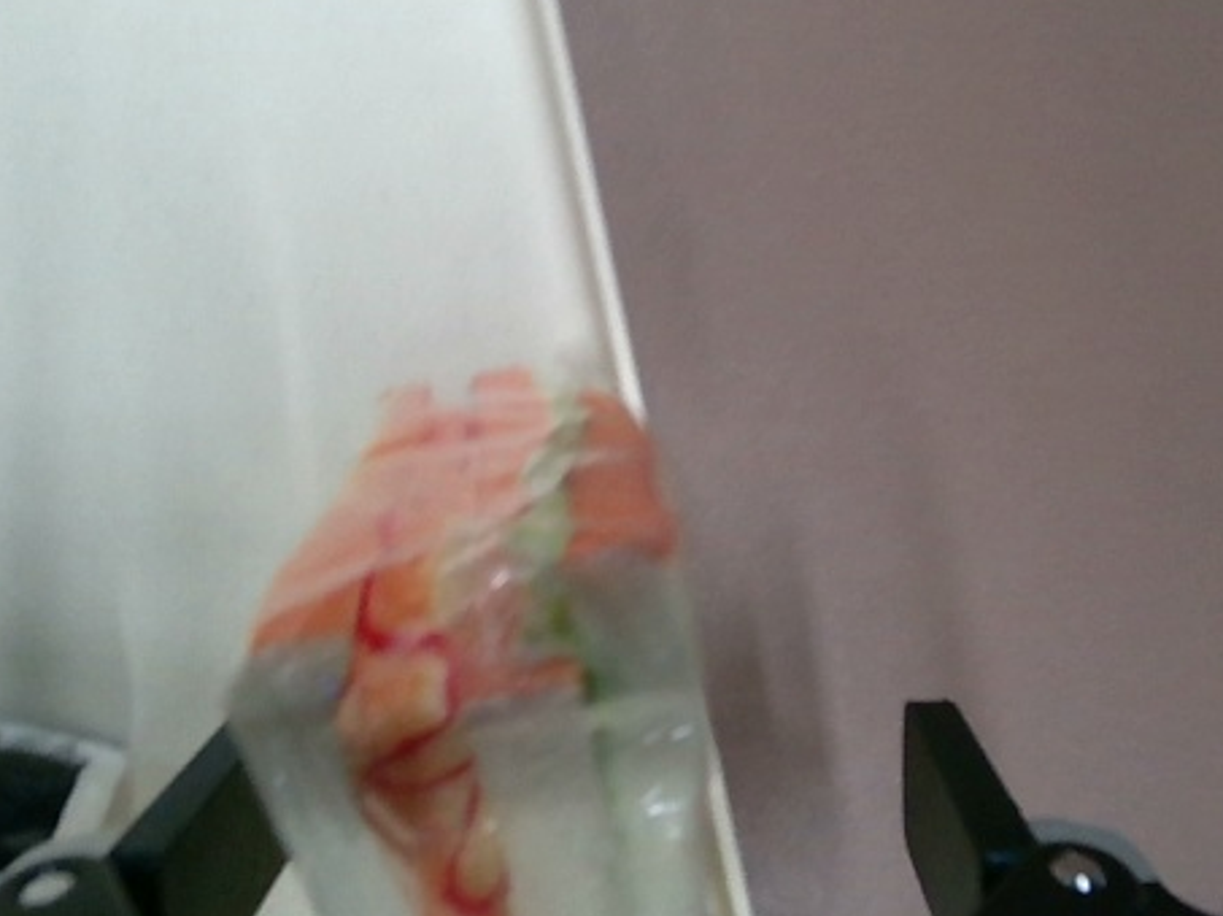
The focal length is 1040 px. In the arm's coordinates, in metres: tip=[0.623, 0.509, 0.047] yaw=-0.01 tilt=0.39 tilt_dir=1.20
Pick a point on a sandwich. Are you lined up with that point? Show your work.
Sandwich: pixel (506, 682)
Spot straight below the gripper: (608, 712)
Gap right in the image ≈ -0.015 m
Gap up in the image ≈ 0.007 m
Image right, in the arm's axes = (cos(yaw), sin(yaw)) = (cos(-0.01), sin(-0.01)) = (1.000, -0.010)
Image up, in the arm's axes = (-sin(yaw), cos(yaw)) = (0.010, 1.000)
Move = gap right * image right + gap up * image up = -0.015 * (1.000, -0.010) + 0.007 * (0.010, 1.000) = (-0.015, 0.007) m
New position = tip + move = (0.623, 0.509) + (-0.015, 0.007) = (0.608, 0.516) m
Length of the move = sqrt((-0.015)^2 + 0.007^2) = 0.017 m
Lined up (within 0.02 m)? 0.017 < 0.02, so yes
